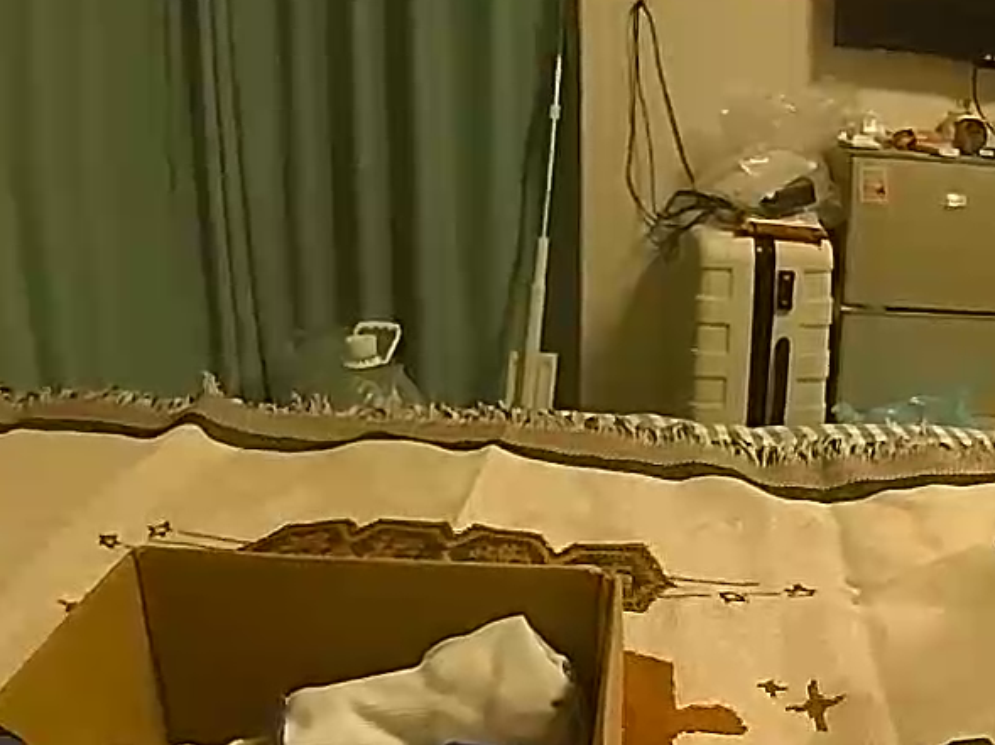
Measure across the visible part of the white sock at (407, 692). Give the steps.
Real span ≈ 11.5 cm
Opposite edges: (289, 697), (573, 686)
Span in the image = √((573 − 289)² + (697 − 686)²) = 284 px
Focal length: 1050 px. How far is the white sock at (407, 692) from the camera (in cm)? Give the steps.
Depth = focal length × real span / span in the image = 1050 × 11.5 / 284 = 42.5 cm
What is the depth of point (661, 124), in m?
2.208
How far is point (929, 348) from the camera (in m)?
1.897
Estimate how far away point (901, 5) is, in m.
1.973
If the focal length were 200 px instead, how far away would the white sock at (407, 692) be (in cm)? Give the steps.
Depth = focal length × real span / span in the image = 200 × 11.5 / 284 = 8.1 cm
